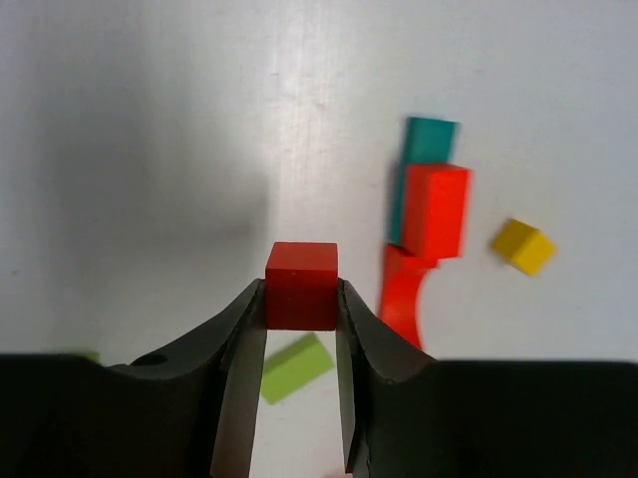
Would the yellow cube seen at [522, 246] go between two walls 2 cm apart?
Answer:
nope
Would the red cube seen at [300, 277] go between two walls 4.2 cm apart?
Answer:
yep
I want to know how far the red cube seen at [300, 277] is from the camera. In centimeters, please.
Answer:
13.3 cm
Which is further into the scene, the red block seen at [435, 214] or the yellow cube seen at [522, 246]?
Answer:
the yellow cube
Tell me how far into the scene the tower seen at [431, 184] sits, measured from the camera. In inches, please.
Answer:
7.9 in
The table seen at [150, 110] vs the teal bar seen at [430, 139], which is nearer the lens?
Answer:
the table
